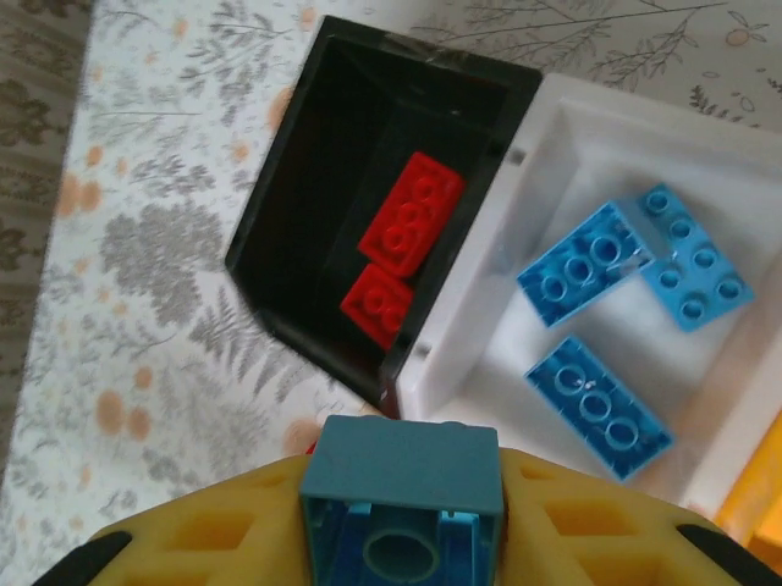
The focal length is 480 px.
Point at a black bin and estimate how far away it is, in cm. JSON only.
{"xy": [306, 220], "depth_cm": 28.8}
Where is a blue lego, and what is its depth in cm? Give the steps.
Location: (401, 495)
Edges: (302, 501), (502, 501)
Span in pixels = 502 - 302 = 200 px
Actual span ≈ 3.1 cm
Distance = focal length · actual span / span in pixels = 480 · 3.1 / 200 = 7.4 cm
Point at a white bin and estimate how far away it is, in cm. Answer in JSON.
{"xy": [489, 320], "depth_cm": 24.6}
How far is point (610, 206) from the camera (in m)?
0.20
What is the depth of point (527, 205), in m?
0.21
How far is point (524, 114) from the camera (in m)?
0.19
